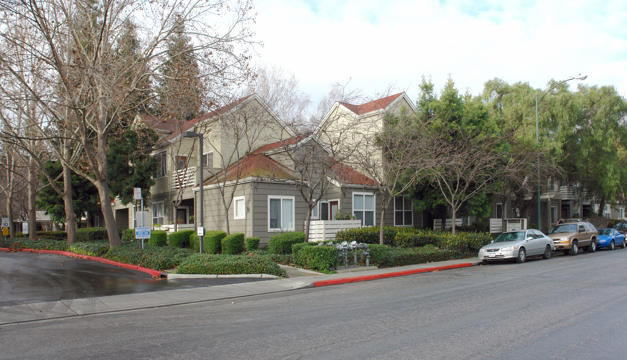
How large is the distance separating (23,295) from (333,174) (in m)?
11.8

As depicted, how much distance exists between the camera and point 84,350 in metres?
6.54

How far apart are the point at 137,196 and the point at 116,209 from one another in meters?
19.1

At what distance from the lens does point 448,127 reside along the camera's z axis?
22672mm

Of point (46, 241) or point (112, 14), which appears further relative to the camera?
point (46, 241)

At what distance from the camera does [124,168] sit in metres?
28.5

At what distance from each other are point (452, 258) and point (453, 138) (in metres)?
6.52

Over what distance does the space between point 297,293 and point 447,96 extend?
599 inches

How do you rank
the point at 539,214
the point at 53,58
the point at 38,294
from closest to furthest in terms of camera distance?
1. the point at 38,294
2. the point at 53,58
3. the point at 539,214

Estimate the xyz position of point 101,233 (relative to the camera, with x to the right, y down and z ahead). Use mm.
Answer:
(-13889, 3497, 29609)

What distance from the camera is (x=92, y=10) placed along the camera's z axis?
1811cm

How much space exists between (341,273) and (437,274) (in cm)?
333

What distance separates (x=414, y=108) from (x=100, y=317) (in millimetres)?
22198

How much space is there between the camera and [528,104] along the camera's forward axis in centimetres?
3181

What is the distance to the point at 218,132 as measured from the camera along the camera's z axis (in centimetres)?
2541

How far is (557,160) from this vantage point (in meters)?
29.7

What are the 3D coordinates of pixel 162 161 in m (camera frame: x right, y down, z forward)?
(-9.77, -1.19, 29.28)

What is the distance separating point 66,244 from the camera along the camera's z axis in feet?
81.7

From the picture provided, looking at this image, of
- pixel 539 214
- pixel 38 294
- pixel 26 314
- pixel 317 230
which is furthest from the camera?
pixel 539 214

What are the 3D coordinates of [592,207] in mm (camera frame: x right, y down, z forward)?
(30147, 2944, 48719)

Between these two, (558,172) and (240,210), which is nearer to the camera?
(240,210)

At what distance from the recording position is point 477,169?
2114 centimetres

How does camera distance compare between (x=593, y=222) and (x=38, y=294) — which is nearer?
(x=38, y=294)
